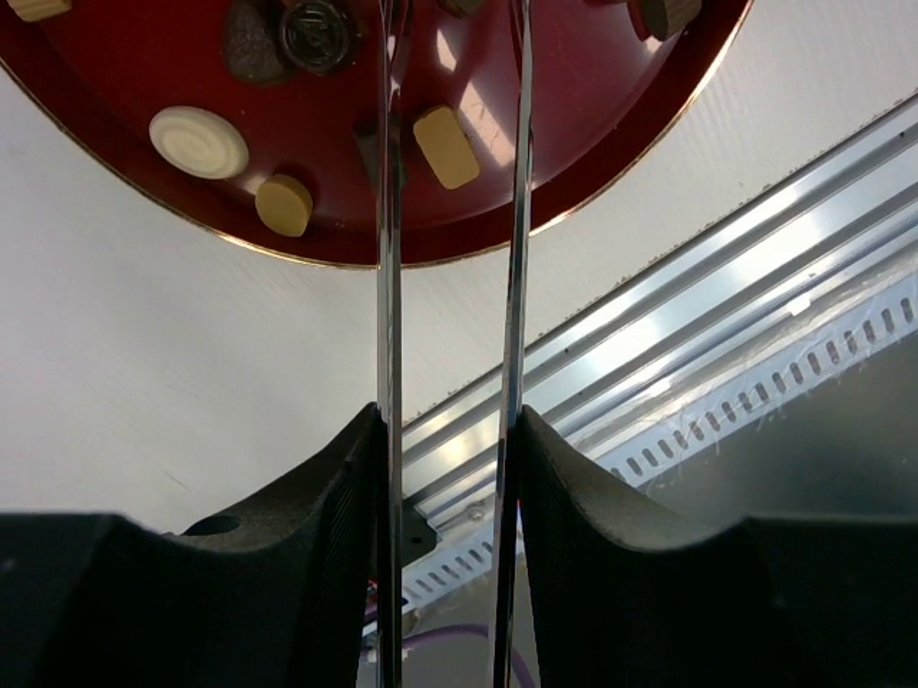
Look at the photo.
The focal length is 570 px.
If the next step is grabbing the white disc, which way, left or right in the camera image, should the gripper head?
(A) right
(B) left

B

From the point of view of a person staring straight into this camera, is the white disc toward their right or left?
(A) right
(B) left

A

